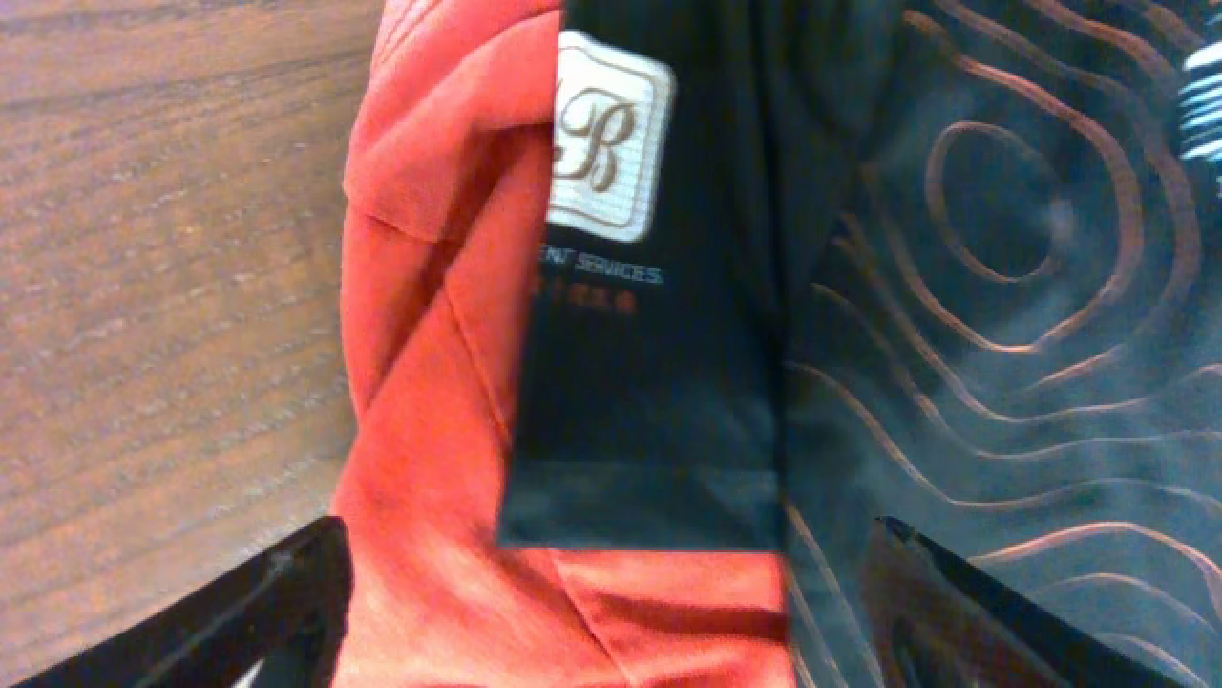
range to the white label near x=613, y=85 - 0.12 m
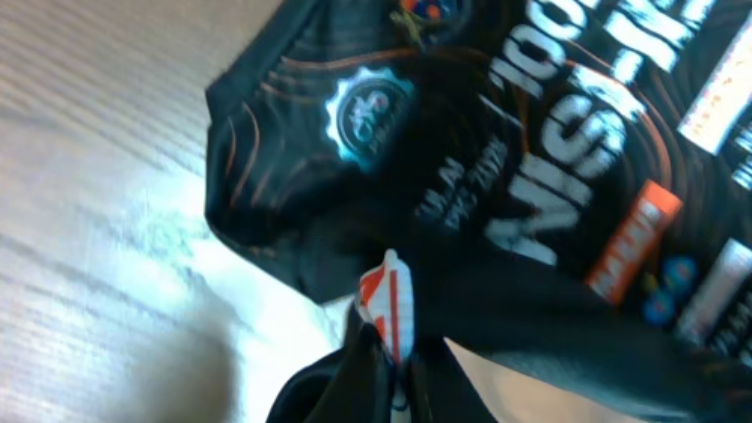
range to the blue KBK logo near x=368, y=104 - 0.27 m
